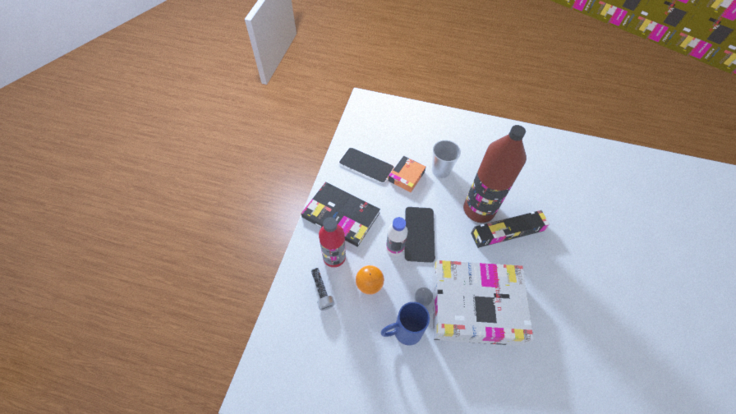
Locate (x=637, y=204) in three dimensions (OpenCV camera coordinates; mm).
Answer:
(742, -6, 1097)

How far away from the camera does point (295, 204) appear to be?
1.86 metres

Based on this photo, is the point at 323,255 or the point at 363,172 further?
the point at 363,172

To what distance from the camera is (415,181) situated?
1.09 meters

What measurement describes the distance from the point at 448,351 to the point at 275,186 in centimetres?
127.3

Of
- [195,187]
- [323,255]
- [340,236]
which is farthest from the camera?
[195,187]

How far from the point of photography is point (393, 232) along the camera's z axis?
0.92 metres

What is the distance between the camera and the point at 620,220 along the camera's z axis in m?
1.07

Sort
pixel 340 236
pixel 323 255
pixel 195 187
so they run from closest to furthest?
pixel 340 236 → pixel 323 255 → pixel 195 187

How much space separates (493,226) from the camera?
3.312 ft

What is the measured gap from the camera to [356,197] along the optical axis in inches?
42.10

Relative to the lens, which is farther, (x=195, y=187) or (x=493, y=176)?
(x=195, y=187)

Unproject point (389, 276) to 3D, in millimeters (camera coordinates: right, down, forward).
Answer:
(53, 170, 975)

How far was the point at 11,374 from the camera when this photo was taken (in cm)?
145.4

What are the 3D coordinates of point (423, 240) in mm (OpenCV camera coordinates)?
(142, 85, 1019)

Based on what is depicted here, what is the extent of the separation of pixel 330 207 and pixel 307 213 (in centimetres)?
6.3

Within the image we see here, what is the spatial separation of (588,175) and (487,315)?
57.3 centimetres

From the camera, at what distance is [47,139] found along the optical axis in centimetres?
203.5

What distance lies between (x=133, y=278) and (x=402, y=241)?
129.5cm

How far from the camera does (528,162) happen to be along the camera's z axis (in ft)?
3.83

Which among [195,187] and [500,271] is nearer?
[500,271]

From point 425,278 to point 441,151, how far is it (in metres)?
0.37

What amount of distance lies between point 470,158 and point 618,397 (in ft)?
2.23
